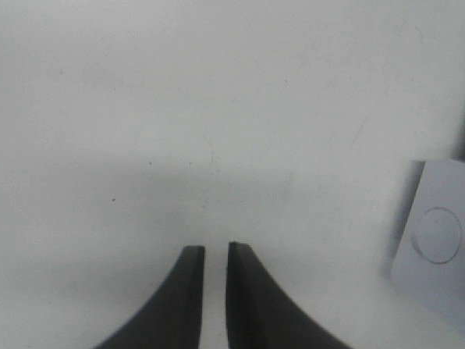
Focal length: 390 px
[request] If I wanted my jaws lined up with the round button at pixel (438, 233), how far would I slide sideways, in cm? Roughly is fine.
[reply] 15 cm right
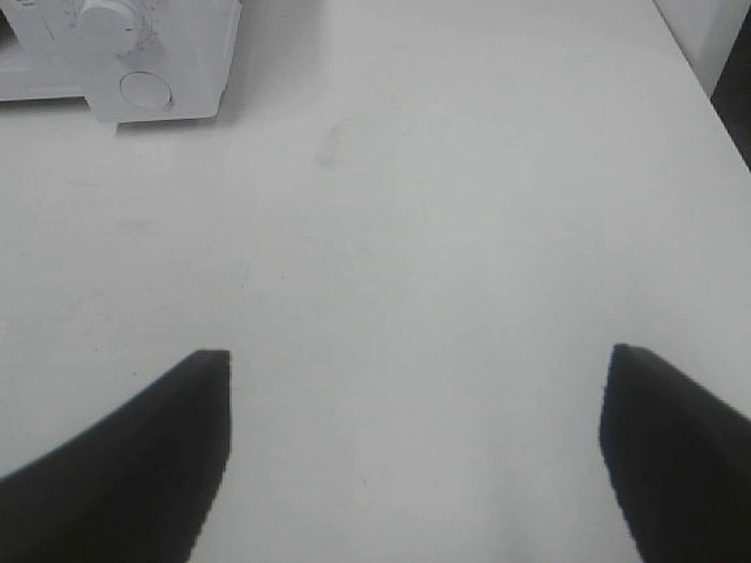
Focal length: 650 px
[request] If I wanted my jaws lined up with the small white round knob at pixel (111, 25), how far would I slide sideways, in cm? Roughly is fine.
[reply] 19 cm left
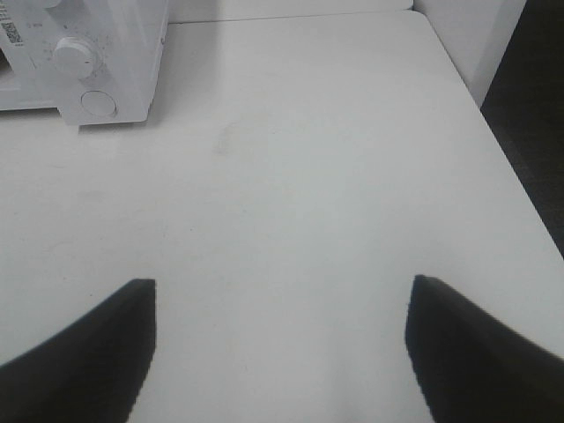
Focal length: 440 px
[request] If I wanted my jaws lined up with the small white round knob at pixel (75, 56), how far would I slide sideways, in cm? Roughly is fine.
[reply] 19 cm left
